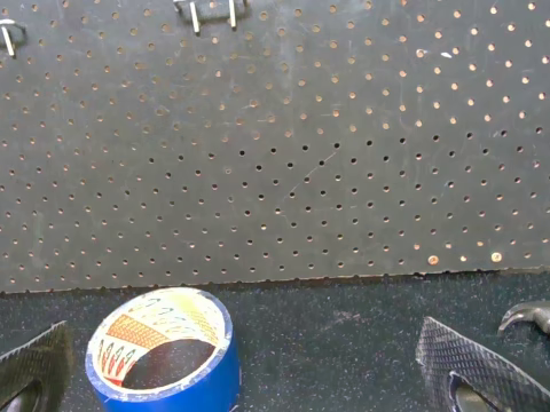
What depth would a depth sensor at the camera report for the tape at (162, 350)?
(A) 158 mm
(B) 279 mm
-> B
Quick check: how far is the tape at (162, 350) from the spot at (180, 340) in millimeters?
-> 16 mm
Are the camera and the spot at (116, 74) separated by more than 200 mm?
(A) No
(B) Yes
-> B
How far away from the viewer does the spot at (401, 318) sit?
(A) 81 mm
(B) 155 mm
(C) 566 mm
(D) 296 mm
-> D
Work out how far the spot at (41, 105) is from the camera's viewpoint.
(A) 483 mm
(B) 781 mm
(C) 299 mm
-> C
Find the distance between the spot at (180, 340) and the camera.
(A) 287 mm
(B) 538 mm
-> A
